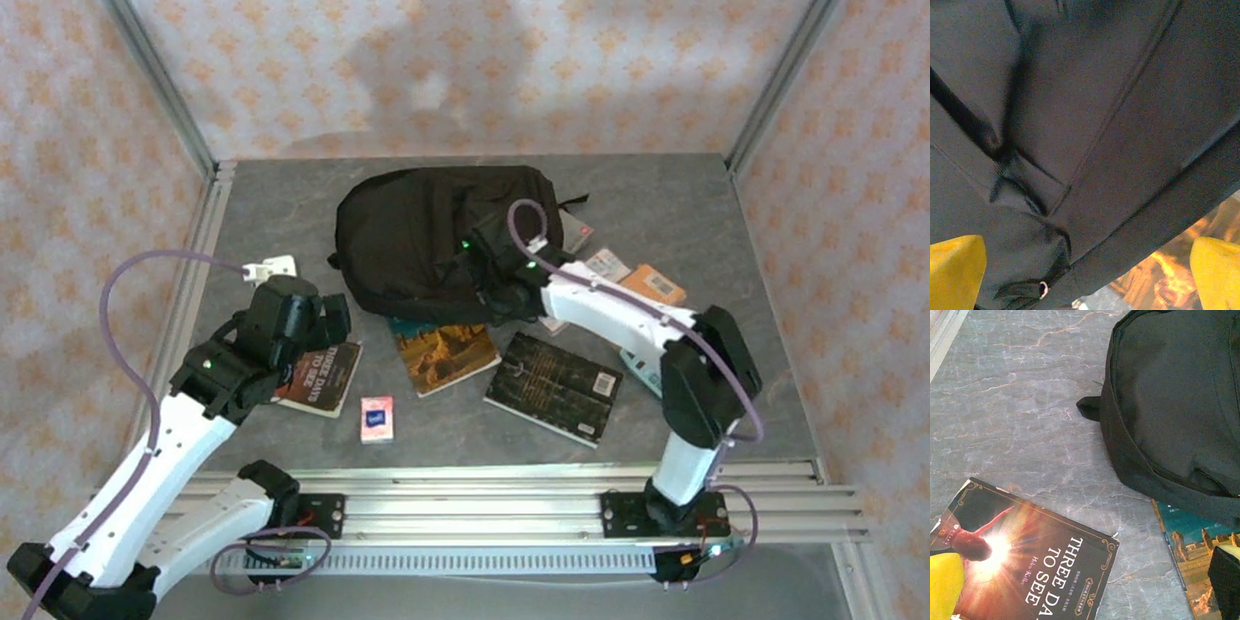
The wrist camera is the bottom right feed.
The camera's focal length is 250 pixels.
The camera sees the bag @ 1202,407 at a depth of 11.1 inches.
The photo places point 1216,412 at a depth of 11.3 inches.
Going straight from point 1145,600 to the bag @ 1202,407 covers 9.0 inches.
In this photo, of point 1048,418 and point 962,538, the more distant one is point 1048,418.
